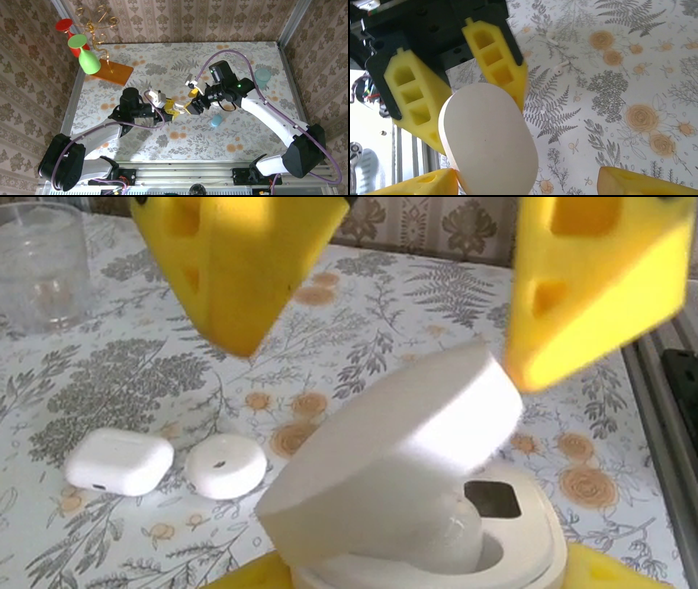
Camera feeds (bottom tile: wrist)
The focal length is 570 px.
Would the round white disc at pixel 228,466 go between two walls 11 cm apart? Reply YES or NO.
YES

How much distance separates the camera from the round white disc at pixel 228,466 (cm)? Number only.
34.4

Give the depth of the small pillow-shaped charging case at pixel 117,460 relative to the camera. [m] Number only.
0.341

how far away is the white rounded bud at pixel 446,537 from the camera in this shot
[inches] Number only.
2.7

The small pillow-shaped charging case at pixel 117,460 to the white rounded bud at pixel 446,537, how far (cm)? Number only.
33.3

